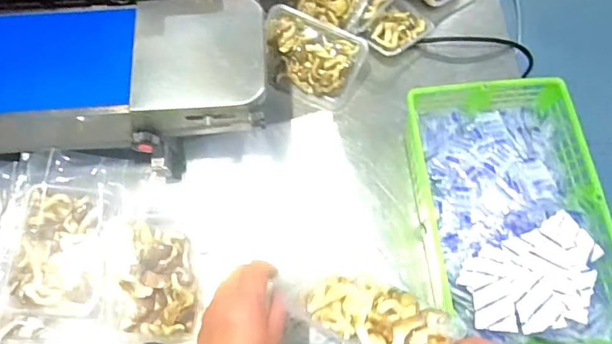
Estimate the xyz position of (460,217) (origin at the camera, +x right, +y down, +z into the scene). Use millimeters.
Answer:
(202, 59, 623)

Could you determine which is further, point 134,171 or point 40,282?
point 134,171

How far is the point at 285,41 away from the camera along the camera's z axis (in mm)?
728

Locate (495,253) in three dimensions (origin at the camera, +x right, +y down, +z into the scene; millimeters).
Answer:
(233, 100, 585)

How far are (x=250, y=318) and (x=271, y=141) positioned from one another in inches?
12.88

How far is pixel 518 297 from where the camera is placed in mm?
548

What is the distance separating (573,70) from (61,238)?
2.159 metres

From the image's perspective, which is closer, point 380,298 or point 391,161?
point 380,298

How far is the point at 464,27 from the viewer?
2.754ft

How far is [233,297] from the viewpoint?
1.491 ft

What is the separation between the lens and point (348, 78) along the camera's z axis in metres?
0.724

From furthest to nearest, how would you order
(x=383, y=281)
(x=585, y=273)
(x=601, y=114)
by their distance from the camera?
(x=601, y=114) > (x=383, y=281) > (x=585, y=273)

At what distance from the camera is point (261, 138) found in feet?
2.329

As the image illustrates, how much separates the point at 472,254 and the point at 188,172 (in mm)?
406

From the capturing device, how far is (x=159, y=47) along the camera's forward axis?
1.876 feet

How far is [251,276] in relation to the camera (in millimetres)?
460

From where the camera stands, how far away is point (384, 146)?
724mm

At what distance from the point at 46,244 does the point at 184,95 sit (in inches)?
10.33

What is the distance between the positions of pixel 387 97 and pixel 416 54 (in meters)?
0.087

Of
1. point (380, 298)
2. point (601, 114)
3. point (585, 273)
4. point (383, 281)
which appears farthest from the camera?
point (601, 114)

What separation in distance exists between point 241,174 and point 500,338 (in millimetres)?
402

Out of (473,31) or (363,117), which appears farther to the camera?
(473,31)

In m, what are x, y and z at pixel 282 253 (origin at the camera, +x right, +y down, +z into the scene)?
(-0.035, 0.120, 0.699)
